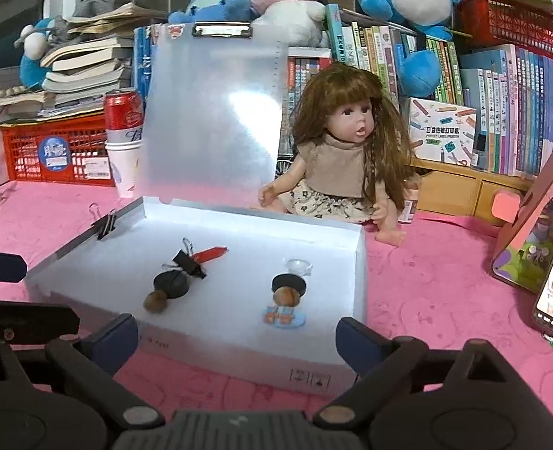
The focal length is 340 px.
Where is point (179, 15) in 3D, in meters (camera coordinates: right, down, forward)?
(-0.167, -0.386, 0.514)

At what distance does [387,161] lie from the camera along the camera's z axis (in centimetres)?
44.3

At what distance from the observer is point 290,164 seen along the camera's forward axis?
51.8 cm

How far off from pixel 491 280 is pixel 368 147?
24.1 cm

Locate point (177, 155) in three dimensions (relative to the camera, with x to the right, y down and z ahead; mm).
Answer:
(-154, -110, 506)

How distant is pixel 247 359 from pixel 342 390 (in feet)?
0.23

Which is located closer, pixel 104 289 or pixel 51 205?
pixel 104 289

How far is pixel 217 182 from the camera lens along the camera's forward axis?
505 mm

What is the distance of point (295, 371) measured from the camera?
20.5 cm

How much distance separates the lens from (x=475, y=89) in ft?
1.52

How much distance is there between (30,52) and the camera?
0.51m

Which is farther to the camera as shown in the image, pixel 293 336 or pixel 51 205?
pixel 51 205

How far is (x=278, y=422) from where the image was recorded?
0.05 meters

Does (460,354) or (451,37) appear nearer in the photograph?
(460,354)

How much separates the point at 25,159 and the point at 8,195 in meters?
0.12

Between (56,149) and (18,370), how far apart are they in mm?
697

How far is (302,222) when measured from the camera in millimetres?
410

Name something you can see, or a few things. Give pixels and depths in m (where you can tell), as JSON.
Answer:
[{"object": "small orange-blue sticker", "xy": [283, 317], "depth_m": 0.275}, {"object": "shallow white box", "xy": [357, 266]}, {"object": "doll", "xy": [348, 153], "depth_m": 0.450}, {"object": "clear suction cup", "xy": [297, 266]}, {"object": "black binder clip", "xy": [190, 262], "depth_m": 0.325}, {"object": "translucent clipboard", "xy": [212, 121], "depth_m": 0.505}]
